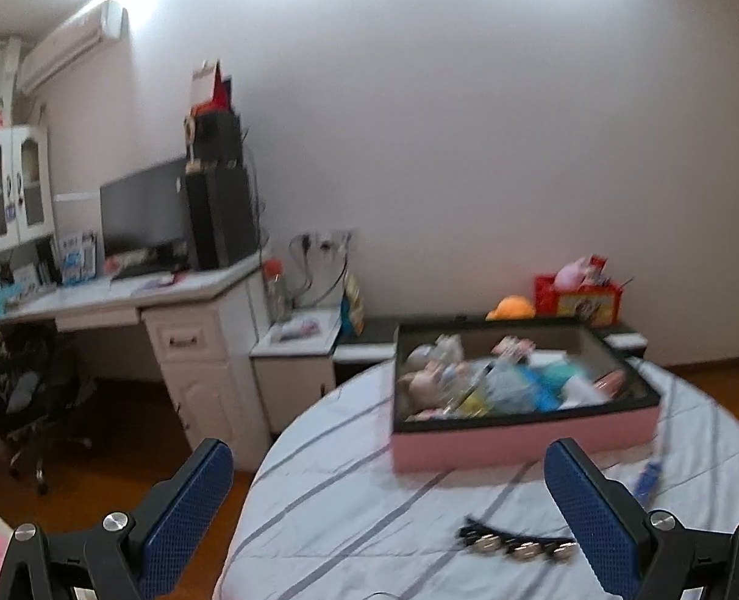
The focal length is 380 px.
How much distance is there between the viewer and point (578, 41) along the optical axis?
114.5cm

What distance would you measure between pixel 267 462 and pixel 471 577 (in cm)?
23.0

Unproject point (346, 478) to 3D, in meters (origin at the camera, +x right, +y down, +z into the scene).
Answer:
(-0.023, 0.162, 0.315)

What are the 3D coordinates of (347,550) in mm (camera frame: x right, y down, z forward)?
(-19, 187, 237)

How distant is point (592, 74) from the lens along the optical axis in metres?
1.18

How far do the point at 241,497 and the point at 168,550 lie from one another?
1330 millimetres

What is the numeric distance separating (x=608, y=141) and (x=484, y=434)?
1551 mm

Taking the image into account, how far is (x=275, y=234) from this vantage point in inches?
60.29

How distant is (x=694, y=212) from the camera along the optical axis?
1.28m

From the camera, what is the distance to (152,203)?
4.496ft

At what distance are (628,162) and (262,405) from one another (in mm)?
1824

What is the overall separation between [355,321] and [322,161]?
2.134 ft

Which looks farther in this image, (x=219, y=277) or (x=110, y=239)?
(x=110, y=239)

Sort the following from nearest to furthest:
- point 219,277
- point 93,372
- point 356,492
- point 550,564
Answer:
point 550,564 → point 356,492 → point 219,277 → point 93,372

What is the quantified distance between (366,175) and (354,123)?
219 mm

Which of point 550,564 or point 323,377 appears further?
point 323,377

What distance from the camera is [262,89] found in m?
1.35

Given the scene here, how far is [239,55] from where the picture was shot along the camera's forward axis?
1314 mm

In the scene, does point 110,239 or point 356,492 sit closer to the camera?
point 356,492

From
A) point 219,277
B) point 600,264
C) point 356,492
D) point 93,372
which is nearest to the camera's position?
point 356,492

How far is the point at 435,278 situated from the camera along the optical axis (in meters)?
1.52

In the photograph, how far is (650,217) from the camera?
1.32m

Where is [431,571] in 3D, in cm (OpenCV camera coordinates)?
(4.3, 19.0, 21.2)
